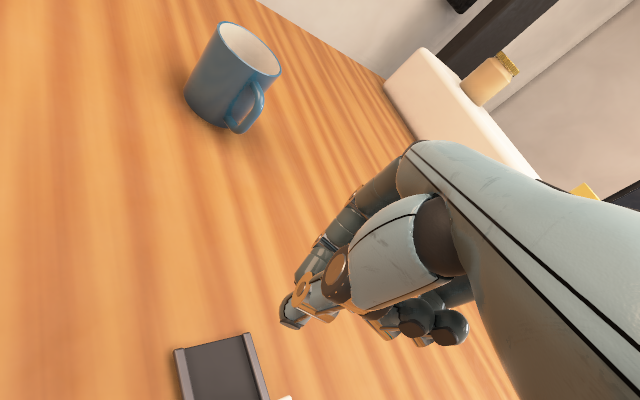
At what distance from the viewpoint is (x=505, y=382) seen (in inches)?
21.53

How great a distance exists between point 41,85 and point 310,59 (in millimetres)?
608

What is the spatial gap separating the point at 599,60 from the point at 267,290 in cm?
314.1

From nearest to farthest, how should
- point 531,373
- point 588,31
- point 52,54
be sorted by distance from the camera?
point 531,373 < point 52,54 < point 588,31

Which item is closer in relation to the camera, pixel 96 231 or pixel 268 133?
pixel 96 231

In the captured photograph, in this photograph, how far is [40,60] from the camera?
1.073 ft

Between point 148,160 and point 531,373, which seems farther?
point 148,160

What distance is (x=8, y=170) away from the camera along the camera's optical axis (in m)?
0.254

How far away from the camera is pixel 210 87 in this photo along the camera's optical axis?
1.324ft

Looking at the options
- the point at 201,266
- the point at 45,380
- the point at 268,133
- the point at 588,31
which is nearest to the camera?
the point at 45,380

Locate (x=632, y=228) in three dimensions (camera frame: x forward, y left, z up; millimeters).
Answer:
(60, -53, -5)

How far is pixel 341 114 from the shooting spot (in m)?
0.754

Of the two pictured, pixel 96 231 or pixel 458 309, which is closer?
pixel 96 231

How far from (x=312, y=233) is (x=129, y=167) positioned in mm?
216

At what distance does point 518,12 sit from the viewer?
1554mm

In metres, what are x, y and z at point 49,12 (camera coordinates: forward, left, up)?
(0.370, 0.280, 0.194)

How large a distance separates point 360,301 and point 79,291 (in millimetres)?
208

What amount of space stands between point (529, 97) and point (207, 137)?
9.978 feet

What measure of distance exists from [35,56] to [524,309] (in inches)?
16.69

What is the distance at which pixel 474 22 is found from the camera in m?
1.586

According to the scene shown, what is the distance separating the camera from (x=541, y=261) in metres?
0.064

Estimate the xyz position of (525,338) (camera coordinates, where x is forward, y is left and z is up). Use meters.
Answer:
(0.061, -0.035, -0.024)

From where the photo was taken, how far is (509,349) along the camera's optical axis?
6.6 cm
